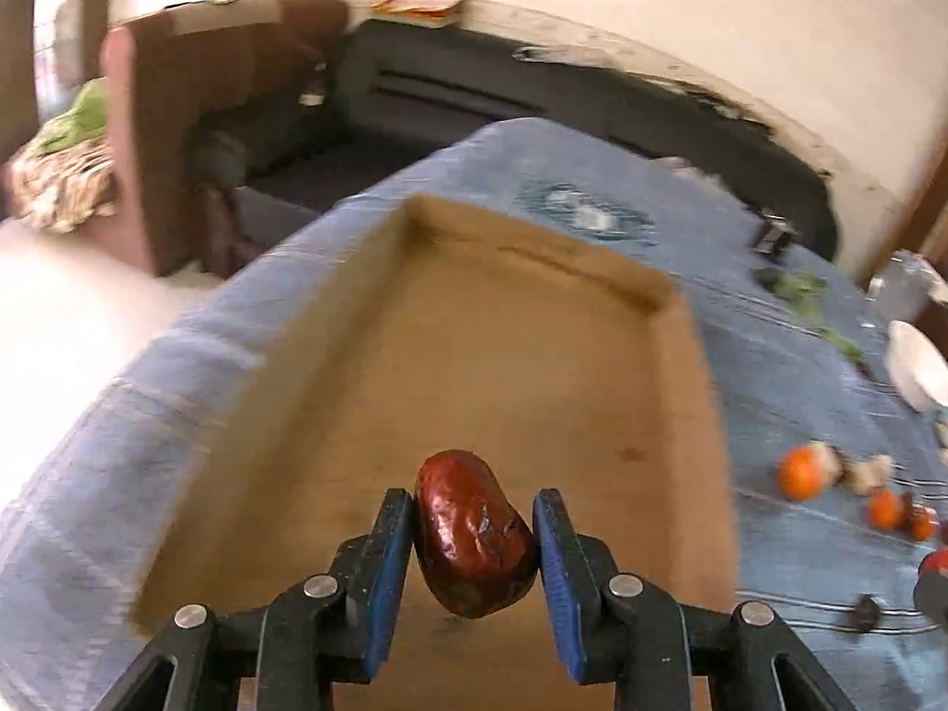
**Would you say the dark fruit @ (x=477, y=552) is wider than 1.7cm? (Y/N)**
Y

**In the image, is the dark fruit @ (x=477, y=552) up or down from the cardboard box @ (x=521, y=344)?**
down

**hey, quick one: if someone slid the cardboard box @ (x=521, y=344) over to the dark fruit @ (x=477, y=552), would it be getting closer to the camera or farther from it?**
closer

